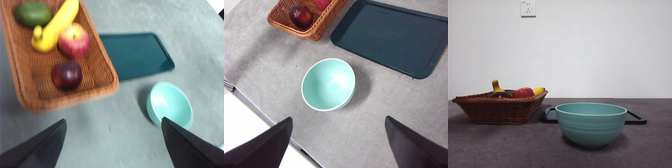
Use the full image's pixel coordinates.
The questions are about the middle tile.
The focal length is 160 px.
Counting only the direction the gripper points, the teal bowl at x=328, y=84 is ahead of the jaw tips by 256mm.
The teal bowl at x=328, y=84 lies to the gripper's left.
